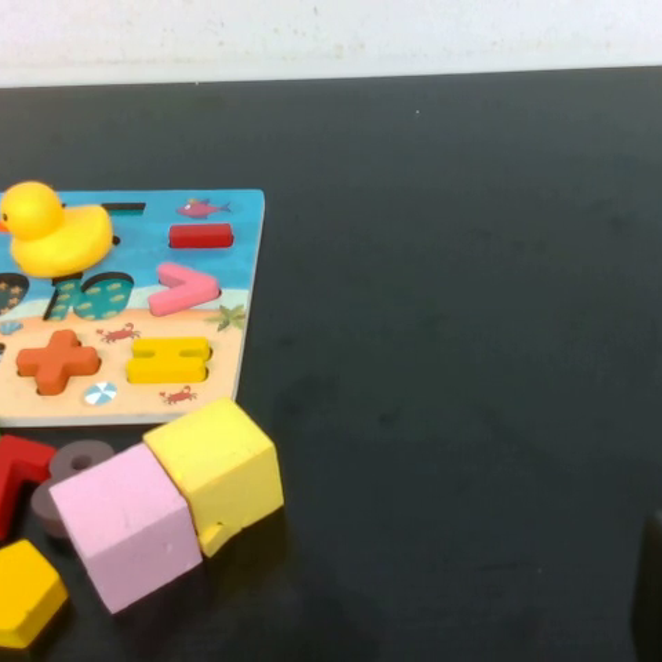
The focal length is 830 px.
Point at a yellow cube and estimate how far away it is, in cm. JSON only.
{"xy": [215, 473], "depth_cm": 28.1}
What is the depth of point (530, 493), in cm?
31.1
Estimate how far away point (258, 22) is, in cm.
54.6
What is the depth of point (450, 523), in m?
0.302
